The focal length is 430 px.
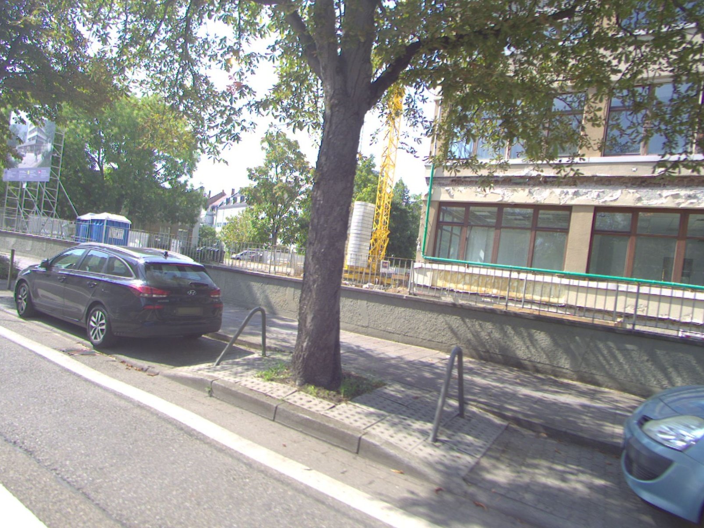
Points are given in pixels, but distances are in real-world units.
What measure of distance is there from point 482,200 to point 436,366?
11.6m

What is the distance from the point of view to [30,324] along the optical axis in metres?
7.54

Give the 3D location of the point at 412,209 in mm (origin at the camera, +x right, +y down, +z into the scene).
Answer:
(9217, -8012, 66609)

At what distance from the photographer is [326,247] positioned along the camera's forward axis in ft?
16.3

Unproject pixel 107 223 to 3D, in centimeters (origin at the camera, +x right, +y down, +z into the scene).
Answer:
(-1011, -161, 1787)

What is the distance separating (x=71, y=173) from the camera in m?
34.6

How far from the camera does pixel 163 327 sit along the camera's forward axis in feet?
20.2

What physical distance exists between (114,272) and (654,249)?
21.8 meters

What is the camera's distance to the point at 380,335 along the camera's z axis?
937 cm

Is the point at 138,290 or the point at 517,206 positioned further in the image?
the point at 517,206

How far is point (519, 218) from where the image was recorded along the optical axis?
19.0 meters

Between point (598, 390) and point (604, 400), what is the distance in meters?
0.69

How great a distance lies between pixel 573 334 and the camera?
24.3ft

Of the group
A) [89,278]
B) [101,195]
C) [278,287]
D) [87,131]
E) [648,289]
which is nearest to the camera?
[89,278]

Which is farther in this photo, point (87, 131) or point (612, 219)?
point (87, 131)

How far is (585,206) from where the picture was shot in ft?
51.3

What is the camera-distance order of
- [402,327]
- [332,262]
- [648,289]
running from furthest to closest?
[648,289] → [402,327] → [332,262]

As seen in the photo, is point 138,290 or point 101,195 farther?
point 101,195

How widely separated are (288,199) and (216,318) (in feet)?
128

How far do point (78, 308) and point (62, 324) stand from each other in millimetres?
1572

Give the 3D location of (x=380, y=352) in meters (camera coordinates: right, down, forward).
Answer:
(0.52, 1.59, 8.04)

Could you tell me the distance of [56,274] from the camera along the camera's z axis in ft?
23.5

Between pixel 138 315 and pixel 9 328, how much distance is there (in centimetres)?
280
